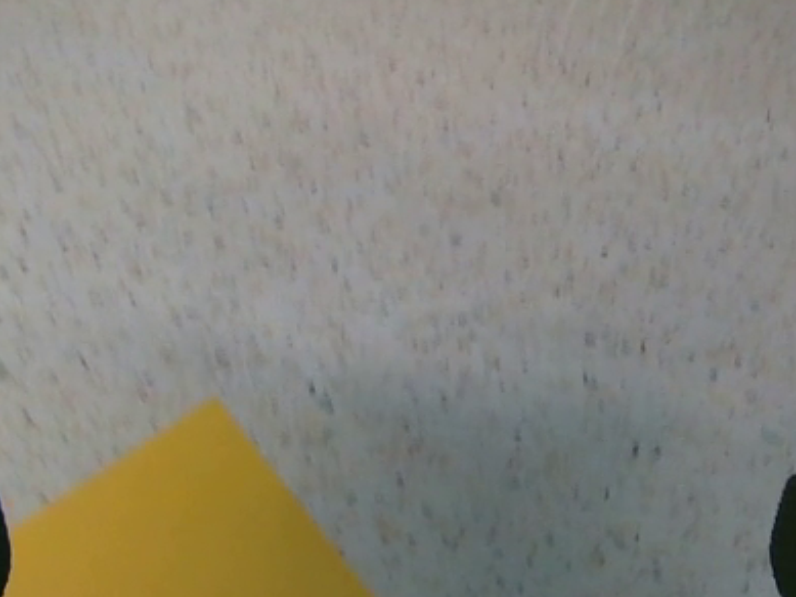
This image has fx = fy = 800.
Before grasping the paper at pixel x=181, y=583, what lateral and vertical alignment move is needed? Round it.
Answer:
Left 5 centimetres, down 10 centimetres
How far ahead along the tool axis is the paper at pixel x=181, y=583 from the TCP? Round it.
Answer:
8 centimetres
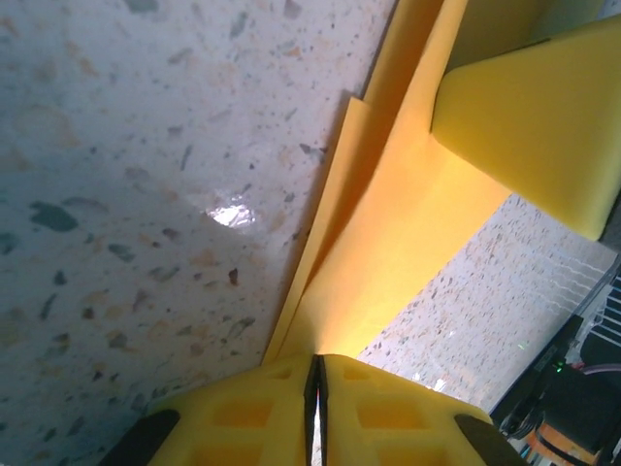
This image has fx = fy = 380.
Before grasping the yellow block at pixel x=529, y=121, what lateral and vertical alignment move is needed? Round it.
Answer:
Right 4 centimetres, up 6 centimetres
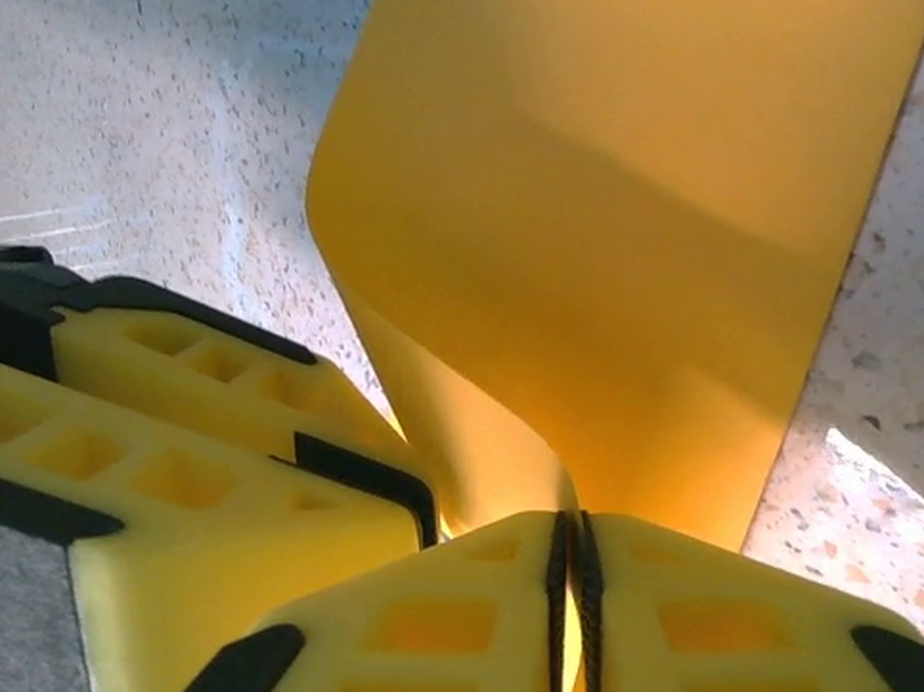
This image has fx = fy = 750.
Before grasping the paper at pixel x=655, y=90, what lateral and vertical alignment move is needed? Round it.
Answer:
Right 1 centimetre, up 5 centimetres
